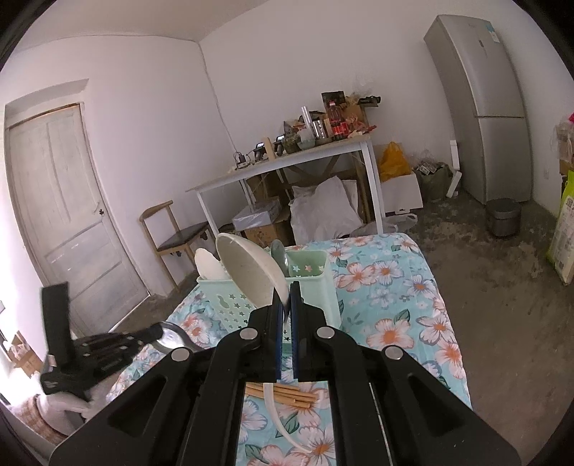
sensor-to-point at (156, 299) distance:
164 centimetres.
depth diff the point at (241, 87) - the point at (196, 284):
46 centimetres.
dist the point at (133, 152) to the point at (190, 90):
112 centimetres.
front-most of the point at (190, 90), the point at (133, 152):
The point at (133, 152).
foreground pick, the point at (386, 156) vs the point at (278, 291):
The point at (278, 291).
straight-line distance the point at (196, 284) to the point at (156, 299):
42 centimetres.
